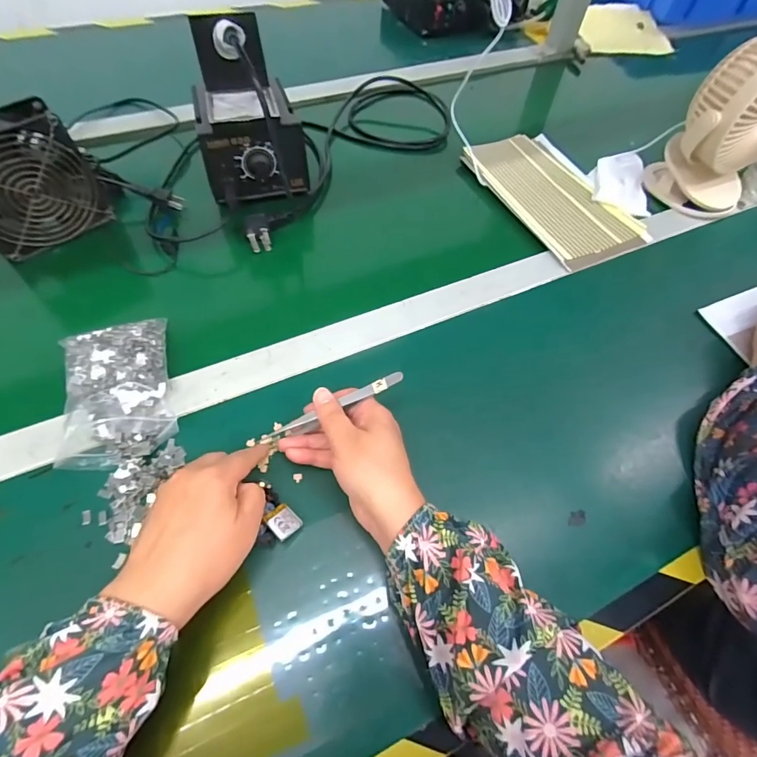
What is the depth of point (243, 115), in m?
0.426
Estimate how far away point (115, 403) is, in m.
0.359
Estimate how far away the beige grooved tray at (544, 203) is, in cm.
56.3
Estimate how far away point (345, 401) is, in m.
0.352
